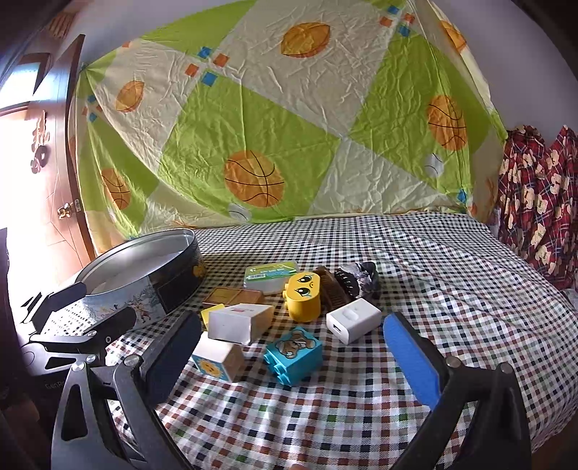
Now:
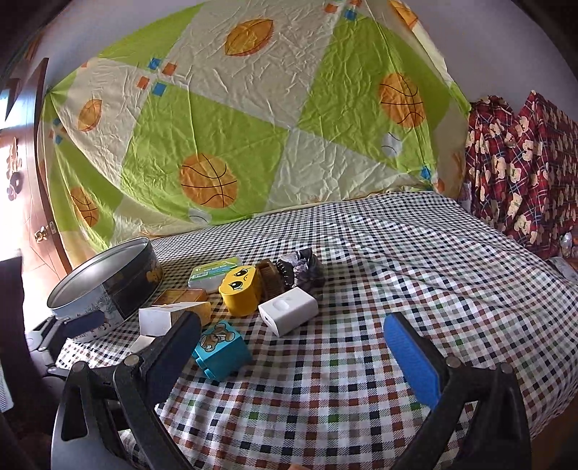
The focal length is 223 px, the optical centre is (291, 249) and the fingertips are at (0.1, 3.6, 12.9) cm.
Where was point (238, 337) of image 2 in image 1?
[319, 344]
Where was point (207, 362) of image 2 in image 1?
[289, 369]
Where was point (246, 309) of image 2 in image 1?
[310, 316]
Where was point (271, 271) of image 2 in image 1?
[329, 279]
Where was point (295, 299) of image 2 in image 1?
[362, 309]
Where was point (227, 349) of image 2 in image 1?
[309, 356]
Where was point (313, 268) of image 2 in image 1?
[374, 281]
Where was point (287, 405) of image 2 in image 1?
[361, 408]
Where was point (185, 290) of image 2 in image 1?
[240, 290]
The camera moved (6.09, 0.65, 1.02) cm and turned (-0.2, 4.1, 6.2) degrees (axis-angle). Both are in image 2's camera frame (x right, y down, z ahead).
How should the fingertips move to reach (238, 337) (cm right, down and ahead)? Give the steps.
In image 1: (319, 344)
Lens distortion: too large to triangulate
Depth ≈ 16.2 cm
Right of the camera ≈ -4.2 cm
Down from the camera ≈ 6.9 cm
Offset = (right, down, depth) − fingertips = (-4.2, 6.9, 16.2) − (0.1, 3.6, 12.9) = (-4.3, 3.3, 3.3) cm
Would the fingertips close on that exact spot? no
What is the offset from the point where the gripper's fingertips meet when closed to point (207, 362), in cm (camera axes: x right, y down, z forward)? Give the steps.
In image 1: (289, 369)
Lens distortion: too large to triangulate
Depth ≈ 14.5 cm
Right of the camera ≈ -6.4 cm
Down from the camera ≈ 8.7 cm
Offset = (right, down, depth) − fingertips = (-6.4, 8.7, 14.5) − (0.1, 3.6, 12.9) = (-6.5, 5.1, 1.6) cm
Would the fingertips close on that exact spot? no
